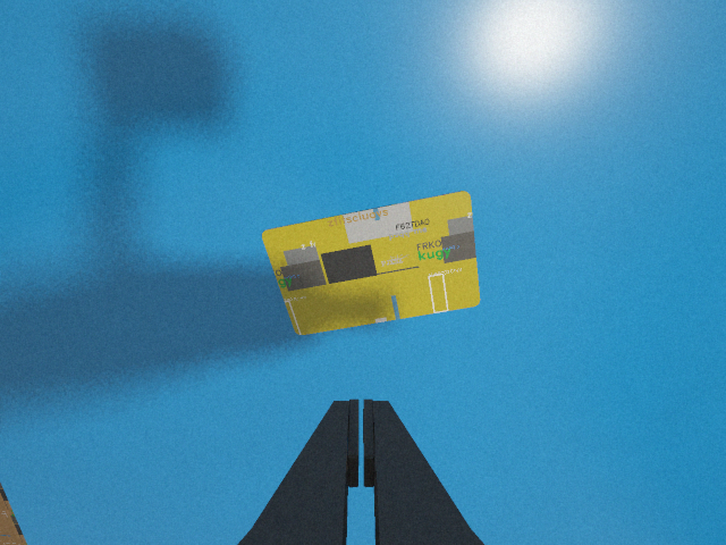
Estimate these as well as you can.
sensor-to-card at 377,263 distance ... 17.3 cm
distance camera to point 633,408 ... 21.0 cm
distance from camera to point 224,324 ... 18.9 cm
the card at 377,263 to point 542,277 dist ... 7.2 cm
